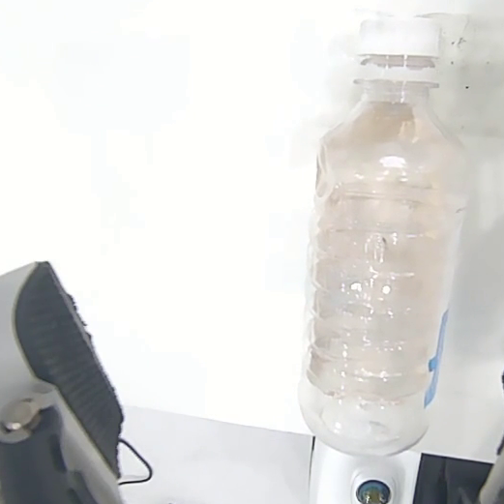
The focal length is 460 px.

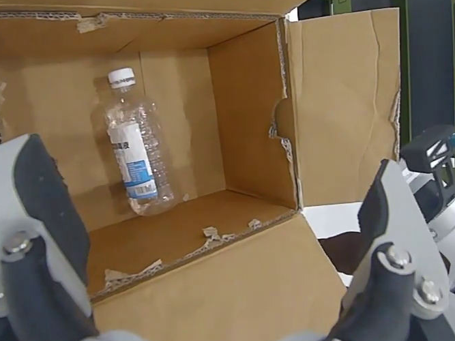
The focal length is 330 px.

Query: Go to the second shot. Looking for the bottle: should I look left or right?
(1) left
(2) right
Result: (1) left
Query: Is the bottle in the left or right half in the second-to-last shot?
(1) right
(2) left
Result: (1) right
